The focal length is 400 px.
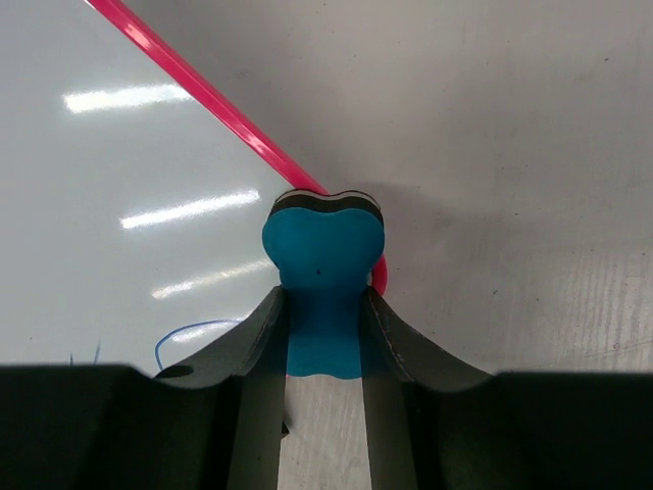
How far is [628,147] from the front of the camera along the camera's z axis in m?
0.152

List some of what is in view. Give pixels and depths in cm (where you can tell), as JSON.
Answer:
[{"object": "blue scribble", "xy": [171, 333]}, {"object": "blue bone-shaped eraser", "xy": [323, 281], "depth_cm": 13.7}]

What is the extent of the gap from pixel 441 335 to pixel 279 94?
15.6 cm

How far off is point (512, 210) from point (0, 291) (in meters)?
0.425

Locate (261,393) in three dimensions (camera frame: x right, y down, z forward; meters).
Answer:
(-0.013, 0.028, 0.076)

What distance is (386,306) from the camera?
0.121 m

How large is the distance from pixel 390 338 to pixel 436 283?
94mm

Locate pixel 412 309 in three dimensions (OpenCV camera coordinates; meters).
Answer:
(0.040, 0.028, 0.186)

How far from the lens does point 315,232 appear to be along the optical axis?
13.1cm

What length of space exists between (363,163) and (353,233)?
79 millimetres

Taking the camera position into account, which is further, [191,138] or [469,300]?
[191,138]

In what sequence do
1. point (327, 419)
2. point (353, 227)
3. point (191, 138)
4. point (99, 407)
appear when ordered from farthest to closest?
point (191, 138) > point (327, 419) > point (353, 227) > point (99, 407)

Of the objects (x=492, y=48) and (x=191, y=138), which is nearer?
(x=492, y=48)

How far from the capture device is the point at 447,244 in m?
0.179

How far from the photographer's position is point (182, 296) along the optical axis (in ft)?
0.843

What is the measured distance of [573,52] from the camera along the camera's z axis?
0.160 meters

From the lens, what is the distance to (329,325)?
0.467ft

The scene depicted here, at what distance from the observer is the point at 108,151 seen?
0.289 meters
